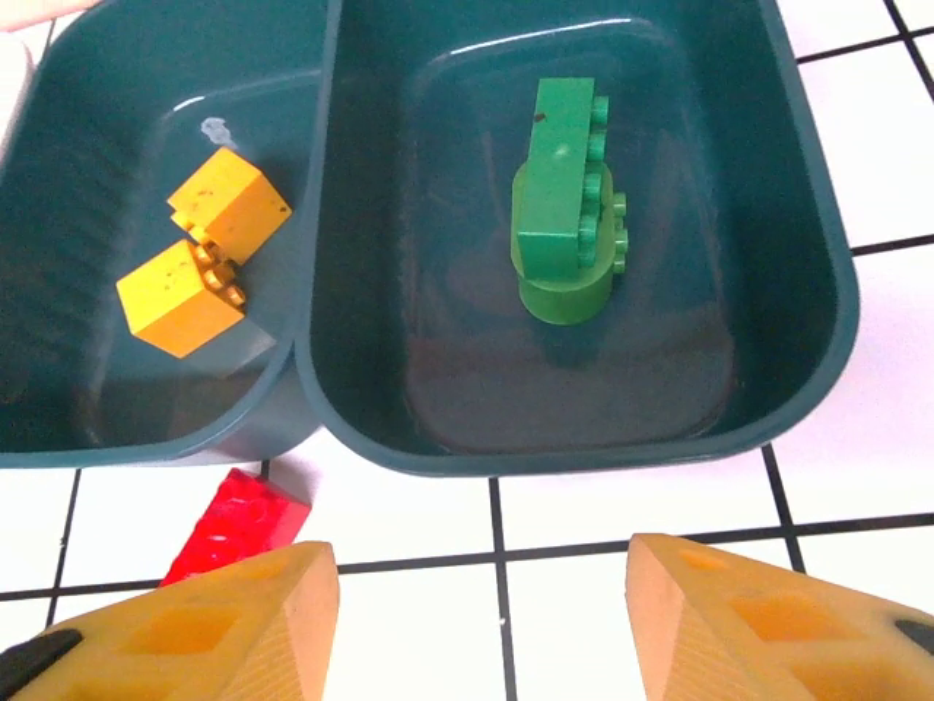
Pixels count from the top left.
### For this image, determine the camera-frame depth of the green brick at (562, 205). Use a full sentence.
Along the camera's viewing axis, the green brick at (562, 205) is 18.2 cm out.

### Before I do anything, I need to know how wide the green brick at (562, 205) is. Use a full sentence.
To fit around the green brick at (562, 205), the fingers should spread 2.4 cm.

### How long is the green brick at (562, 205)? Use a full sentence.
The estimated length of the green brick at (562, 205) is 6.9 cm.

